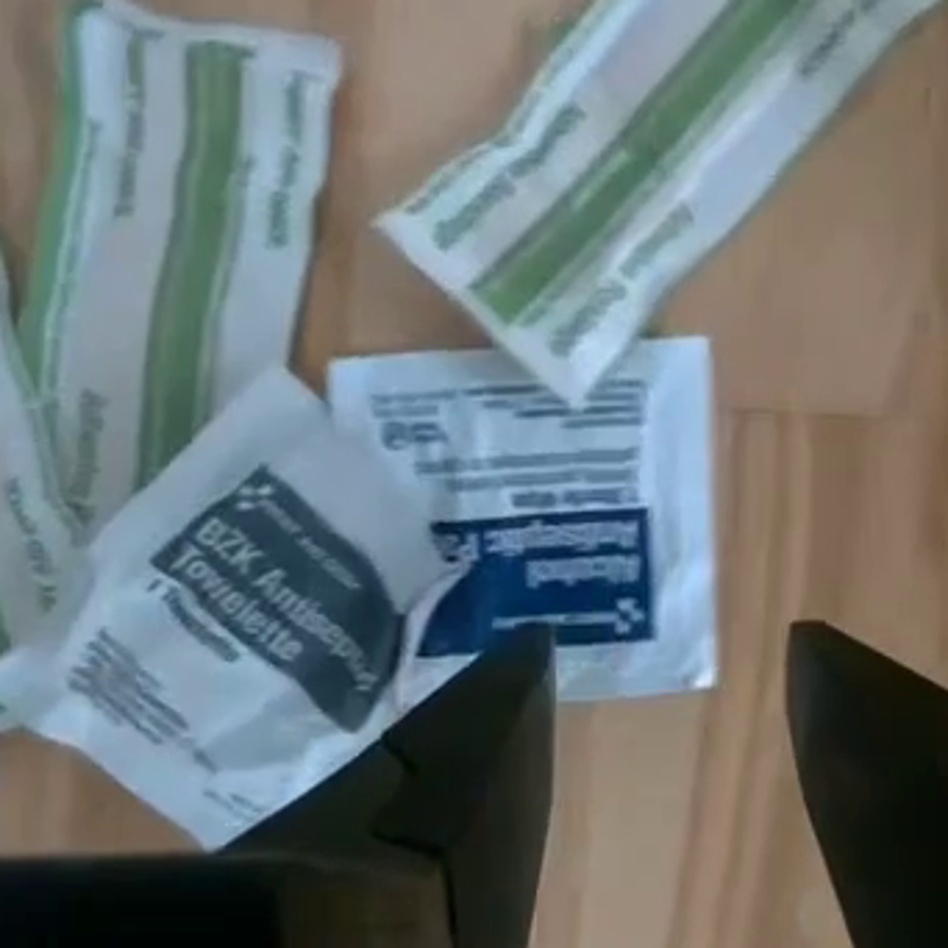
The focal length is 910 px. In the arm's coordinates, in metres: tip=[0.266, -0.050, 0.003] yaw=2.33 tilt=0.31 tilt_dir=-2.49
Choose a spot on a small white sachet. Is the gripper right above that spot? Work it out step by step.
Small white sachet: pixel (207, 671)
Where the gripper would land: (668, 631)
Offset right in the picture ≈ -0.062 m
Offset up in the picture ≈ -0.004 m
Picture right, in the arm's axes = (cos(yaw), sin(yaw)) = (cos(2.33), sin(2.33)) = (-0.688, 0.725)
Picture up, in the arm's axes = (-sin(yaw), cos(yaw)) = (-0.725, -0.688)
Move = offset right × picture right + offset up × picture up = -0.062 × (-0.688, 0.725) + (-0.004) × (-0.725, -0.688) = (0.046, -0.042) m
New position = tip + move = (0.266, -0.050) + (0.046, -0.042) = (0.312, -0.092) m
Distance to move = √(0.046² + (-0.042)²) = 0.062 m
Lined up (within 0.02 m)? 0.062 ≥ 0.02, so no
